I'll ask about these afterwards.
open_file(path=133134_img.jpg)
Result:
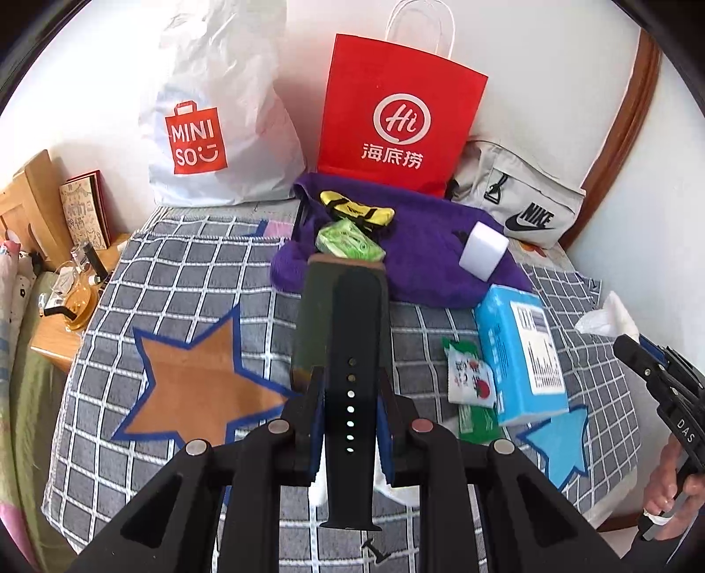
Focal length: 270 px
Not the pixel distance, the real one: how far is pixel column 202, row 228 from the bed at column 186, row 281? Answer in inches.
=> around 3.7 inches
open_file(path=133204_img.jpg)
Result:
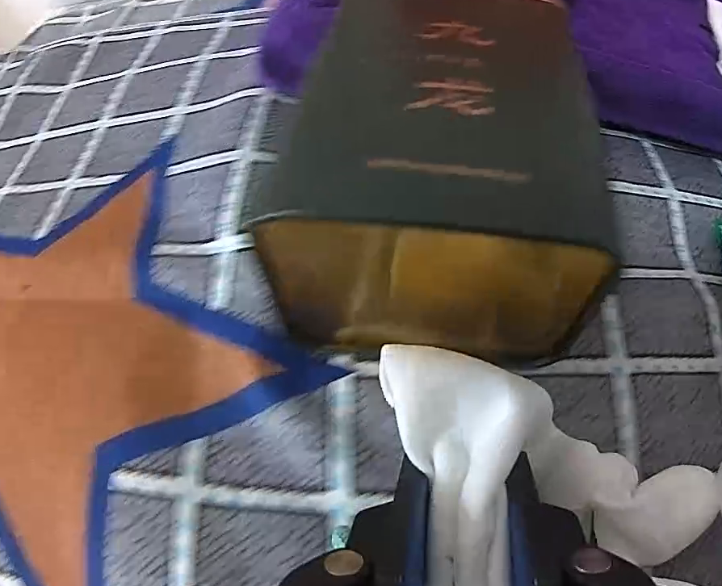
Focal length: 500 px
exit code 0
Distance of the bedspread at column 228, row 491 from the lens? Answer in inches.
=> around 4.9 inches
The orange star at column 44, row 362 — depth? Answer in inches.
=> around 5.7 inches
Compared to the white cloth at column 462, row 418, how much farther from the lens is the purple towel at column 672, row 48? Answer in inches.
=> around 4.8 inches
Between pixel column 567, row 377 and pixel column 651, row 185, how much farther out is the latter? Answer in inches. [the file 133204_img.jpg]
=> around 1.6 inches
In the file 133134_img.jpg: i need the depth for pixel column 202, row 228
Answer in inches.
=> around 13.0 inches
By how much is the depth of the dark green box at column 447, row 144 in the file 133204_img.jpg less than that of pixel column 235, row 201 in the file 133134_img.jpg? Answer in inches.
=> 10.0 inches
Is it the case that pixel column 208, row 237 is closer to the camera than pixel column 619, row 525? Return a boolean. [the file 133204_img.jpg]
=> false
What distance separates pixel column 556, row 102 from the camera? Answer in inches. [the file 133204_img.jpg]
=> around 4.3 inches
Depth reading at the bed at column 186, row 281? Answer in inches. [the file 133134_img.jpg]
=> around 11.1 inches
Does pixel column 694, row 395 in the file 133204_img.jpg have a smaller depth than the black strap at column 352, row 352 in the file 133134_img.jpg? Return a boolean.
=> false
